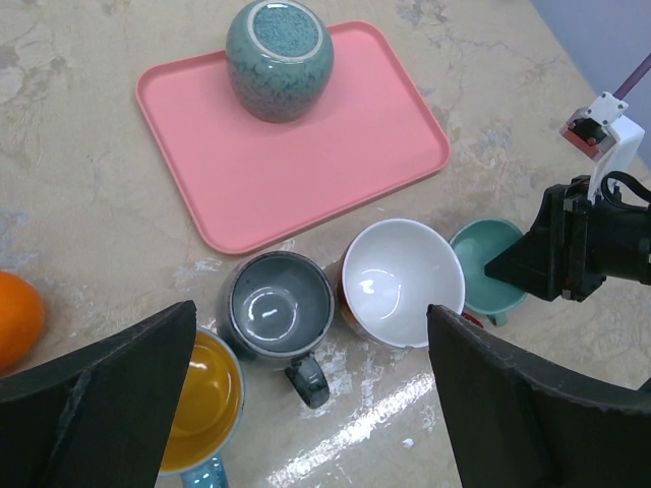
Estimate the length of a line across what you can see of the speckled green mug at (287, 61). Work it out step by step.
Physical size ≈ 10.0 cm
Edges: (228, 61), (333, 61)
Size in the image = 333 − 228 = 105 px
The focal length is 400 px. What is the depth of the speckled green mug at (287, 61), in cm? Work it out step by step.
Distance = focal length × physical size ÷ size in the image = 400 × 10.0 ÷ 105 = 38.1 cm
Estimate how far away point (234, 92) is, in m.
0.41
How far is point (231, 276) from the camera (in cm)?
30.2
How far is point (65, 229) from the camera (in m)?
0.35
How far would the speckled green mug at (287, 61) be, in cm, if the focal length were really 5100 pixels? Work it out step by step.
Distance = focal length × physical size ÷ size in the image = 5100 × 10.0 ÷ 105 = 485.7 cm
